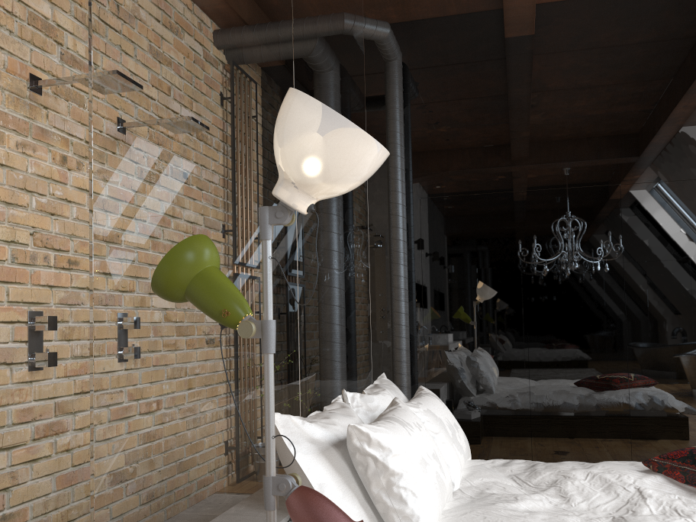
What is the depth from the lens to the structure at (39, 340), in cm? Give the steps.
Edges: (41, 310), (41, 370)
True size across the view ≈ 24.6 cm
Size in pixels = 370 - 310 = 60 px
Focal length ≈ 680 px
Depth = focal length × true size / size in pixels = 680 × 24.6 / 60 = 278.8 cm
